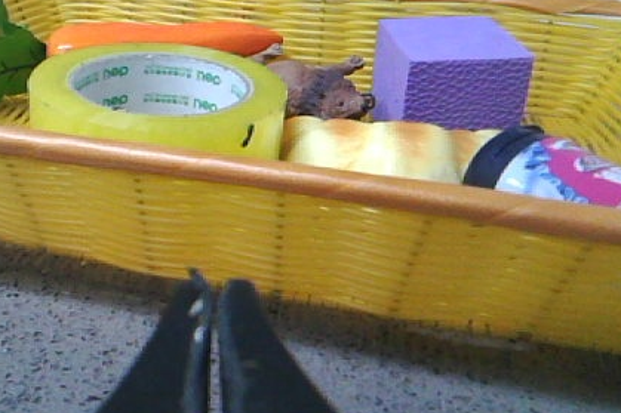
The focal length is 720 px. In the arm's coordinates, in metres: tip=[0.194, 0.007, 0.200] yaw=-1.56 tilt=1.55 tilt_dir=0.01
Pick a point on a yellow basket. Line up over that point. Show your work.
Yellow basket: pixel (180, 196)
Where the gripper would land: below the image
Gap right in the image ≈ -0.009 m
Gap up in the image ≈ 0.101 m
Image right, in the arm's axes = (cos(yaw), sin(yaw)) = (cos(-1.56), sin(-1.56)) = (0.011, -1.000)
Image up, in the arm's axes = (-sin(yaw), cos(yaw)) = (1.000, 0.011)
Move = gap right × image right + gap up × image up = -0.009 × (0.011, -1.000) + 0.101 × (1.000, 0.011) = (0.101, 0.010) m
Goal = tip + move = (0.194, 0.007) + (0.101, 0.010) = (0.295, 0.017) m
Distance to move = √(0.101² + 0.010²) = 0.101 m
Lined up already (within 0.02 m)? 0.101 ≥ 0.02, so no
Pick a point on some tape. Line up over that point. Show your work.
Tape: pixel (159, 98)
Where the gripper would land: below the image
Gap right in the image ≈ -0.023 m
Gap up in the image ≈ 0.243 m
Image right, in the arm's axes = (cos(yaw), sin(yaw)) = (cos(-1.56), sin(-1.56)) = (0.011, -1.000)
Image up, in the arm's axes = (-sin(yaw), cos(yaw)) = (1.000, 0.011)
Move = gap right × image right + gap up × image up = -0.023 × (0.011, -1.000) + 0.243 × (1.000, 0.011) = (0.243, 0.026) m
Goal = tip + move = (0.194, 0.007) + (0.243, 0.026) = (0.437, 0.033) m
Distance to move = √(0.243² + 0.026²) = 0.244 m
Lined up already (within 0.02 m)? 0.244 ≥ 0.02, so no
